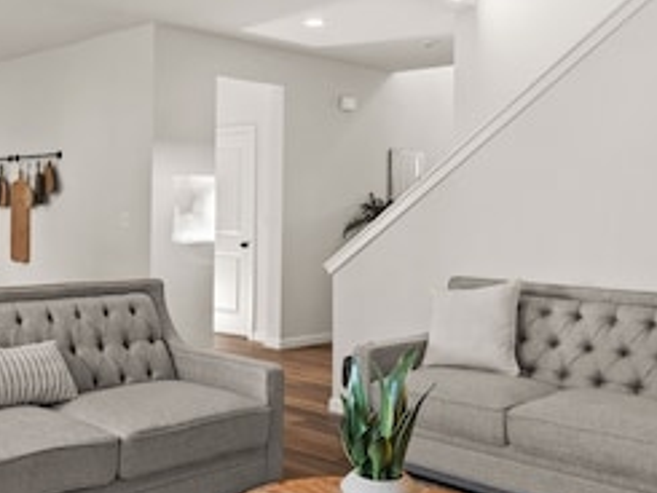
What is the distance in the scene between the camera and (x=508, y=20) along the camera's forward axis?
19.9ft

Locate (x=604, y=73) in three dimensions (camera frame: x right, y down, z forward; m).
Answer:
(1.27, -0.82, 4.20)

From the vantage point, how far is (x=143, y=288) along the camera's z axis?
3.85 m

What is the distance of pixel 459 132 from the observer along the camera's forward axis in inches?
254

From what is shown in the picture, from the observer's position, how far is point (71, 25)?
626 centimetres

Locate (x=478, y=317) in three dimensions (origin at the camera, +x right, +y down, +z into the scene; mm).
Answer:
(664, 324, 4054)

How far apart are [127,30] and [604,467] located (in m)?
4.78

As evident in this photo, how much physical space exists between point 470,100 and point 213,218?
2.16 m

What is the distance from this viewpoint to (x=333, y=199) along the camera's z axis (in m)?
8.00

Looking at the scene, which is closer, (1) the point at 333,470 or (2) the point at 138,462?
(2) the point at 138,462

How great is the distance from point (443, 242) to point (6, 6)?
11.4 feet

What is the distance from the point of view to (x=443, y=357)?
4055 millimetres

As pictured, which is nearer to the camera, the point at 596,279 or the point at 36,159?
the point at 596,279

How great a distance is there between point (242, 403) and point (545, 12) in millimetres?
3842

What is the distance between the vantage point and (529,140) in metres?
4.45

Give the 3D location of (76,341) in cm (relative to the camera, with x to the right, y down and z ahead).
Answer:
(-107, 40, 341)

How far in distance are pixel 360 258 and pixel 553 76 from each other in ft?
4.82

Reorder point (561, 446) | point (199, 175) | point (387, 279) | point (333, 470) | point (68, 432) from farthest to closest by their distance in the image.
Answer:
point (199, 175) > point (387, 279) > point (333, 470) > point (561, 446) > point (68, 432)

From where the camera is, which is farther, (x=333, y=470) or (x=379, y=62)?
(x=379, y=62)

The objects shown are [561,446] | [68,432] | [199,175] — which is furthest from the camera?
[199,175]

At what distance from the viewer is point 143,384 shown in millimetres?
3436

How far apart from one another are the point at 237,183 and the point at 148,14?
7.74 feet

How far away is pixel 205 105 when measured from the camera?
660 cm
